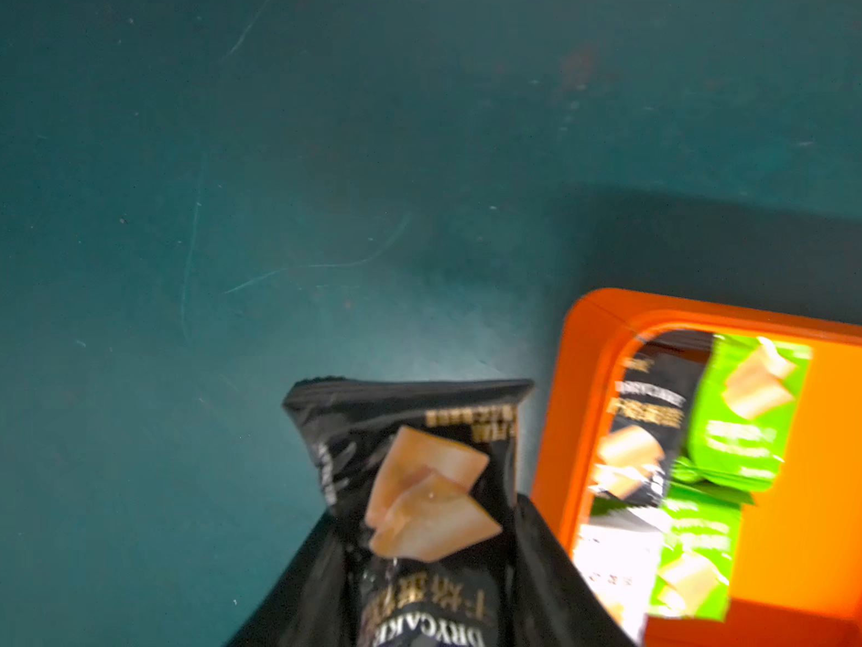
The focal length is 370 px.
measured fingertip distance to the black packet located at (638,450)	10.8 centimeters
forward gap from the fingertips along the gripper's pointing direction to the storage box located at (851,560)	5.5 centimeters
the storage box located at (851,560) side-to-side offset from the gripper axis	right 21.9 centimeters
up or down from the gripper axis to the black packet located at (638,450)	down
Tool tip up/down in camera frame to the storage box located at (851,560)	down
